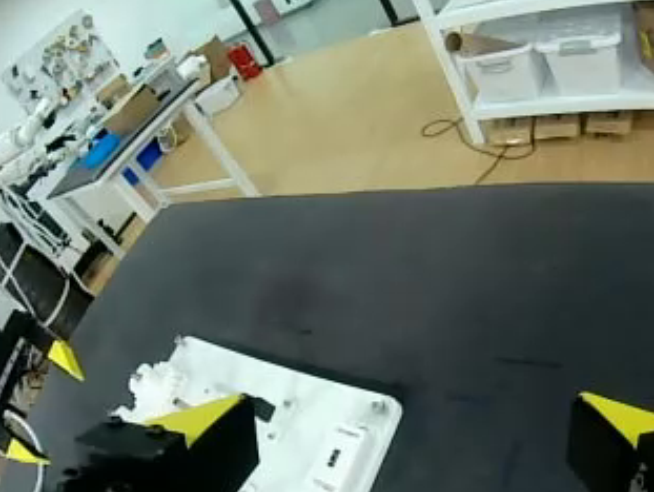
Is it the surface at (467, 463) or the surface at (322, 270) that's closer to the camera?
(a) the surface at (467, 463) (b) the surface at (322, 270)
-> a
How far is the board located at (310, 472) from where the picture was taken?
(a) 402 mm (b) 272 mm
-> b
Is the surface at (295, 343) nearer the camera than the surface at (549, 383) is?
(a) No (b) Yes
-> a
